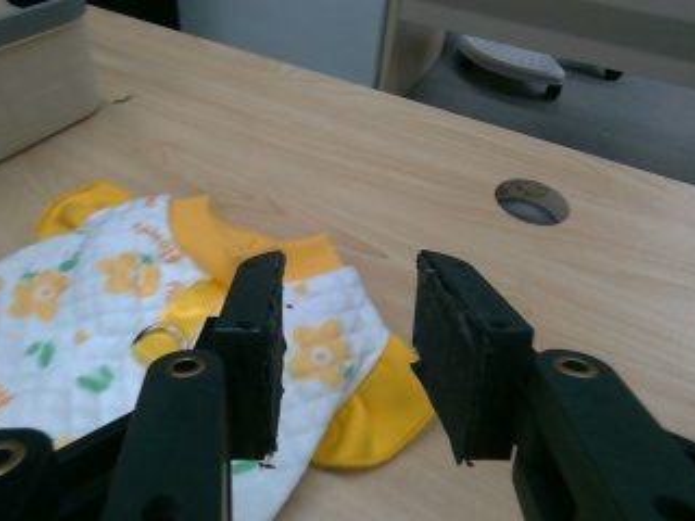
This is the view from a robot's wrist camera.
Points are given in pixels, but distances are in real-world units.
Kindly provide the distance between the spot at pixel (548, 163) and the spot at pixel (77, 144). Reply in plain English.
The spot at pixel (548, 163) and the spot at pixel (77, 144) sit about 352 mm from each other.
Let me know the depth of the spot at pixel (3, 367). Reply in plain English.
The spot at pixel (3, 367) sits 189 mm from the camera.
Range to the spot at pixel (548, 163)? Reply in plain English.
From where the picture was taken, the spot at pixel (548, 163) is about 364 mm away.
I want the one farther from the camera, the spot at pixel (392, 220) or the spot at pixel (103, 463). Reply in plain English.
Of the spot at pixel (392, 220) and the spot at pixel (103, 463), the one sitting further away is the spot at pixel (392, 220).
